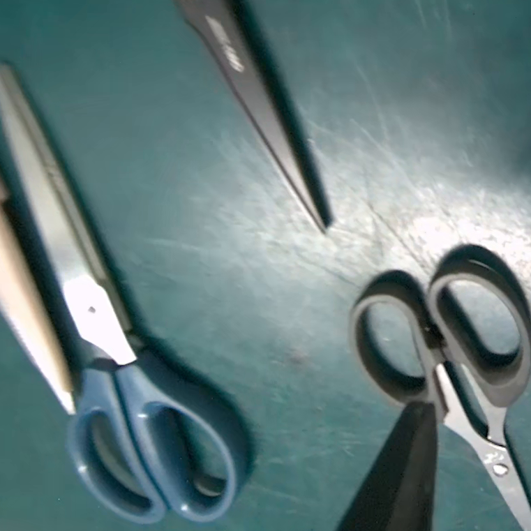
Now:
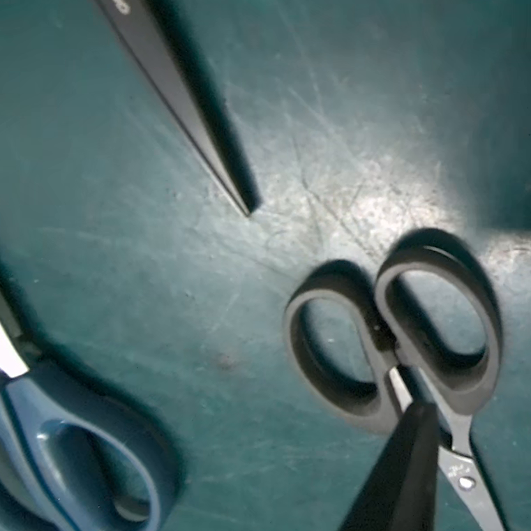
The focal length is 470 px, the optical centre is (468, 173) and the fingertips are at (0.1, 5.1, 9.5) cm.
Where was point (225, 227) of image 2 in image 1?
[303, 241]
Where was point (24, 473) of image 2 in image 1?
[125, 448]
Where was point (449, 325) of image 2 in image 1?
[488, 328]
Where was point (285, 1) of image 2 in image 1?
[362, 59]
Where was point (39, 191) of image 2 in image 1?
[154, 209]
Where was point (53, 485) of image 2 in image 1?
[148, 459]
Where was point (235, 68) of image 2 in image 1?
[319, 112]
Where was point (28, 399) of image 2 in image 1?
[133, 383]
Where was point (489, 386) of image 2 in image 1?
[522, 383]
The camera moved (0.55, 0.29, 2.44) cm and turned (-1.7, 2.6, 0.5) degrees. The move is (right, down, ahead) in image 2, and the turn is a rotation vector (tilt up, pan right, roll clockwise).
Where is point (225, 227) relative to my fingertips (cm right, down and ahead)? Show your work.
In image 1: (303, 241)
Lens distortion: small
With the camera's turn undone = (303, 241) rotated by (1.7, -2.6, -0.5) degrees = (280, 229)
Shift in x = 280 - 225 = 55 px
Pixels from centre = 280 - 468 = -188 px
Depth = (focal length · move right - pixels from centre · move ahead) / shift = (470 · 0.55 - (-188) · 2.44) / 55 = (258.5 - (-458.72)) / 55 = 717.22 / 55 = 13.0 cm
Right of the camera = (x - centre x) · depth / focal length = (225 - 468) · 13.0 / 470 = -6.7 cm
Down from the camera = (y - centre y) · depth / focal length = (227 - 173) · 13.0 / 470 = 1.5 cm
Offset = (right, down, depth) - fingertips = (-6.7, 1.5, 13.0) - (0.1, 5.1, 9.5) = (-6.8, -3.6, 3.5) cm
Between the fingers? no
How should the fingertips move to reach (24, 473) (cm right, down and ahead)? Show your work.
In image 1: (125, 448)
Lens distortion: small
With the camera's turn undone = (125, 448) rotated by (1.7, -2.6, -0.5) degrees = (100, 442)
Shift in x = 100 - 24 = 76 px
Pixels from centre = 100 - 468 = -368 px
Depth = (focal length · move right - pixels from centre · move ahead) / shift = (470 · 0.55 - (-368) · 2.44) / 76 = (258.5 - (-897.92)) / 76 = 1156.42 / 76 = 15.2 cm
Right of the camera ≈ -14.4 cm
Down from the camera ≈ 9.0 cm
Offset = (right, down, depth) - fingertips = (-14.4, 9.0, 15.2) - (0.1, 5.1, 9.5) = (-14.5, 3.9, 5.7) cm
Between the fingers? no
